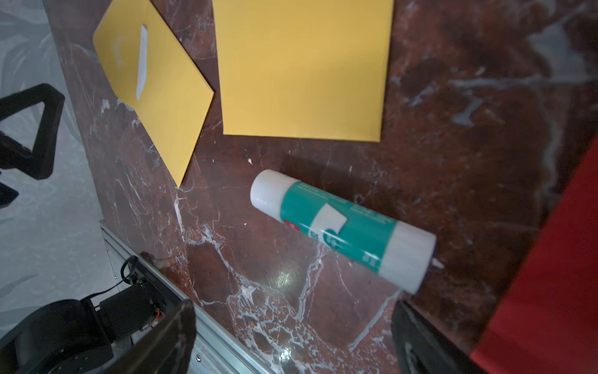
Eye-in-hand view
range to the glue stick near (342, 229) = 3.5 inches
range to the straight-lying yellow envelope near (300, 65) = 4.2 inches
range to the marble table near (258, 300) = 7.1 inches
